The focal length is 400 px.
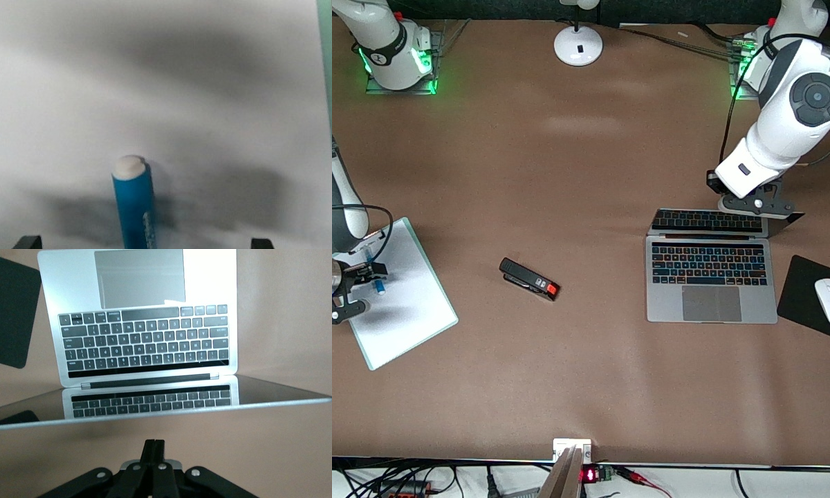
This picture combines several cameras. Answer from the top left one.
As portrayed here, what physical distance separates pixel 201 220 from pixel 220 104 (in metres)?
0.059

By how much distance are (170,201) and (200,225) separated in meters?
0.020

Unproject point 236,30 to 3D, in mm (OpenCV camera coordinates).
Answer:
(29, -39, 162)

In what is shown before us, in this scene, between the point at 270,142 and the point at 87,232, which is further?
the point at 87,232

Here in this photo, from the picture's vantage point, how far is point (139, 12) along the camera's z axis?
0.163 metres

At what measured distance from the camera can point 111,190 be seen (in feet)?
0.632

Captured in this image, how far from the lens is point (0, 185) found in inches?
7.78

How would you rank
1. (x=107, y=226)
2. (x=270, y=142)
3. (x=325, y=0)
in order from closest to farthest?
1. (x=325, y=0)
2. (x=270, y=142)
3. (x=107, y=226)

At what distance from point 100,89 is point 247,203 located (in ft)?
0.284

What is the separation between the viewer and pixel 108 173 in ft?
0.622

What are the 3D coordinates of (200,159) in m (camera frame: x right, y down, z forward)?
(0.016, 0.016, 0.182)

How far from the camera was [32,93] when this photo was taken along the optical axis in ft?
0.590

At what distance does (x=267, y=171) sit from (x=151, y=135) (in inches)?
2.19

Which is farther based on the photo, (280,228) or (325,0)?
(280,228)

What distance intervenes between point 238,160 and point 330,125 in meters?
0.043

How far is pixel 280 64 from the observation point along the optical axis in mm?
165

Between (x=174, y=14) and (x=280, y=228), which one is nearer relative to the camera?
(x=174, y=14)

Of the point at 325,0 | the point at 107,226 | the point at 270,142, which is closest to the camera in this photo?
the point at 325,0

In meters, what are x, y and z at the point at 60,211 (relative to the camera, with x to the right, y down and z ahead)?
(-0.052, 0.043, 0.199)

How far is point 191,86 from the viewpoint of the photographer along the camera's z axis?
0.171 m

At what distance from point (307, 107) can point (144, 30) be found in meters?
0.077

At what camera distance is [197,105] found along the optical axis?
174mm

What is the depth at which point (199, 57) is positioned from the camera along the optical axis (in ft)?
0.548
